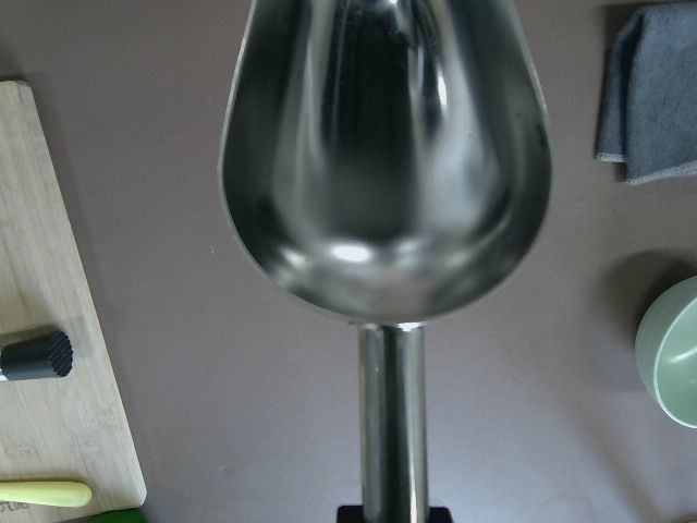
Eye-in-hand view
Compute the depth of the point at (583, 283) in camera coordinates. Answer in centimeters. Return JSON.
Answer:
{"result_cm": 42.4}
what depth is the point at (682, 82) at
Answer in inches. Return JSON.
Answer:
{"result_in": 14.8}
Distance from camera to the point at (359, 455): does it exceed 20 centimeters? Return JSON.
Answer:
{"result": true}
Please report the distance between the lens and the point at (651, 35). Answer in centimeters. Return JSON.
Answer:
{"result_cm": 35.7}
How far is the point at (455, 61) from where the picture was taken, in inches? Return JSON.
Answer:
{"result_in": 5.5}
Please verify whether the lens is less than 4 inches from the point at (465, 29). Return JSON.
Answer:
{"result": false}
